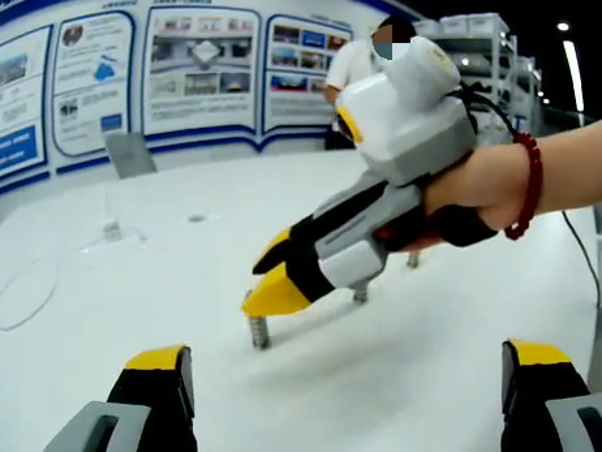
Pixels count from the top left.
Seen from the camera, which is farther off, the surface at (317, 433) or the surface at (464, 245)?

the surface at (464, 245)

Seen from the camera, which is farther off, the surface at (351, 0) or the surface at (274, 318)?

the surface at (351, 0)

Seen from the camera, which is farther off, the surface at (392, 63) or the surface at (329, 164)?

the surface at (329, 164)

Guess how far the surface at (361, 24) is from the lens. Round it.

234 cm

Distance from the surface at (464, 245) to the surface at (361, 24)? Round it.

311 cm

